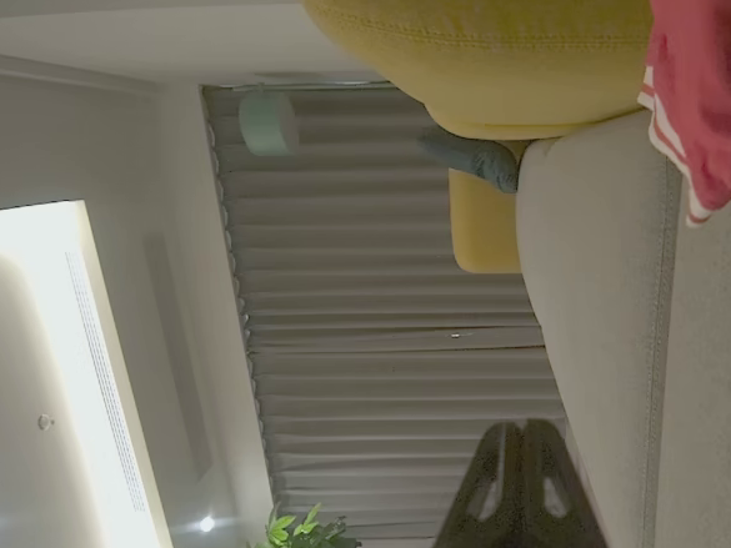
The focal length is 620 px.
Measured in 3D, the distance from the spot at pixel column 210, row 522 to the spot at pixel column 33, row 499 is 1.52 m.
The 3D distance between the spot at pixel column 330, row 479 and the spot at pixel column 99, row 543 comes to 1.47 m.
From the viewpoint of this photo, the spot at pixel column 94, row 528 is 3.28 m away.
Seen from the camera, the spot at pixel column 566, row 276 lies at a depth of 0.98 m.
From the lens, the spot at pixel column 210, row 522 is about 4.24 m away.
